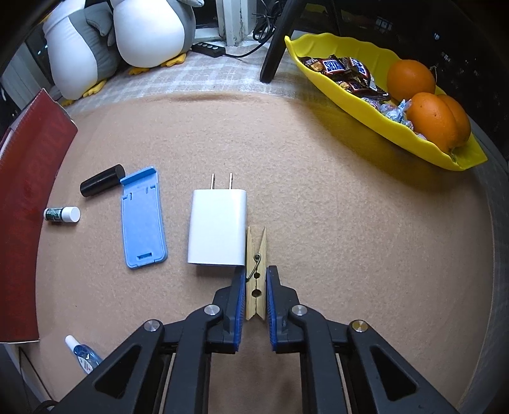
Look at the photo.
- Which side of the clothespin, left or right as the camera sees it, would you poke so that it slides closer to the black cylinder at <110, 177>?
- Right.
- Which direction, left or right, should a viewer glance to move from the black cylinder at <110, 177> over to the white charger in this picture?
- Right.
